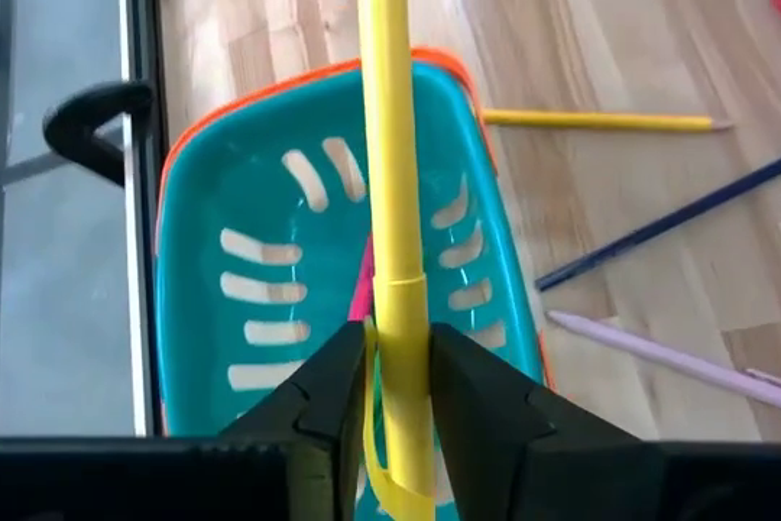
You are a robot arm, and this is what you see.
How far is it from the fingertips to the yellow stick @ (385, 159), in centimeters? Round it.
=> 4
